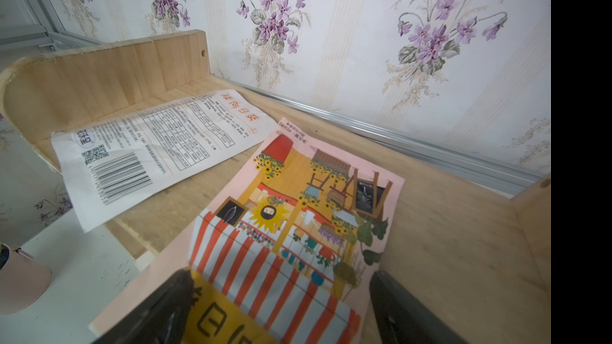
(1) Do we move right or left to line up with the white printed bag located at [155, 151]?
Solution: left
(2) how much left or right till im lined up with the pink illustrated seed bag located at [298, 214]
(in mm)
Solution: right by 14
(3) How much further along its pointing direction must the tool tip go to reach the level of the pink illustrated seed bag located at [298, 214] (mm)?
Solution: 51
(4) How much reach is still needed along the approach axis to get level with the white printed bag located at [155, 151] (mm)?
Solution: 87
